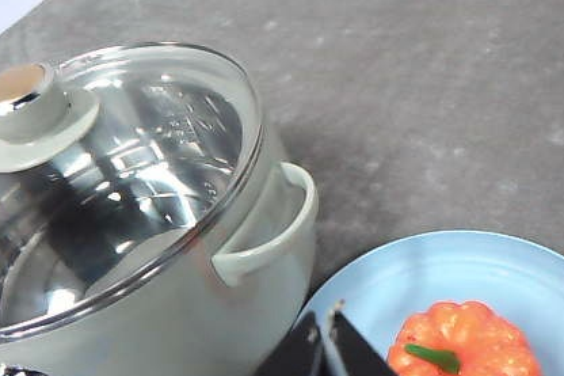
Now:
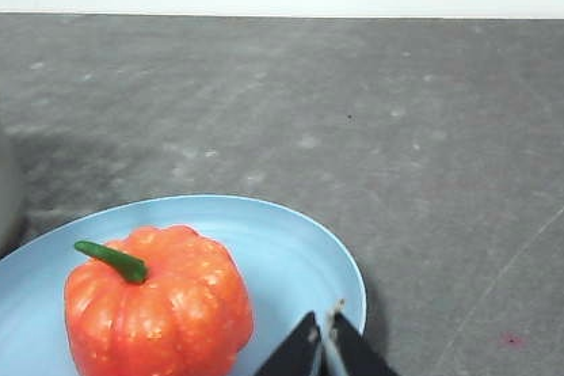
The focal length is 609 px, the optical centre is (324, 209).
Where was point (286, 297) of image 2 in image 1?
[563, 348]
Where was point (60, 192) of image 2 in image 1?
[328, 197]
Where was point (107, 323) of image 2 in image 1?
out of view
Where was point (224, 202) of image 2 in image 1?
[493, 239]
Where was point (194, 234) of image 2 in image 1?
[490, 314]
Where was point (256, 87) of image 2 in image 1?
[493, 53]
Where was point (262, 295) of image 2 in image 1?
[538, 342]
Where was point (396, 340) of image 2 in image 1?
out of view
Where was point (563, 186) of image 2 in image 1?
out of view
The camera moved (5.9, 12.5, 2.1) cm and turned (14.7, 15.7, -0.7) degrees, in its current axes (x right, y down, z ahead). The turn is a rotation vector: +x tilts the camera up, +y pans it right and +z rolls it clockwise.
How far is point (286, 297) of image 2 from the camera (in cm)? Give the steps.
Same point in image 1: (563, 348)
Lens distortion: small
With the camera's turn undone = (563, 348) rotated by (-14.7, -15.7, 0.7) degrees = (395, 513)
Shift in y = 513 - 297 = 216 px
Pixels from centre = 513 - 209 = 304 px
Depth = (focal length * move down - pixels from centre * move ahead) / shift = (609 * 12.5 - 304 * 2.1) / 216 = (7612.5 - 638.4) / 216 = 6974.1 / 216 = 32.3 cm
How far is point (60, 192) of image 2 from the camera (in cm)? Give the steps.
Same point in image 1: (328, 197)
Lens distortion: small
With the camera's turn undone = (328, 197) rotated by (-14.7, -15.7, 0.7) degrees = (153, 359)
Shift in y = 359 - 192 = 167 px
Pixels from centre = 359 - 209 = 150 px
Depth = (focal length * move down - pixels from centre * move ahead) / shift = (609 * 12.5 - 150 * 2.1) / 167 = (7612.5 - 315) / 167 = 7297.5 / 167 = 43.7 cm
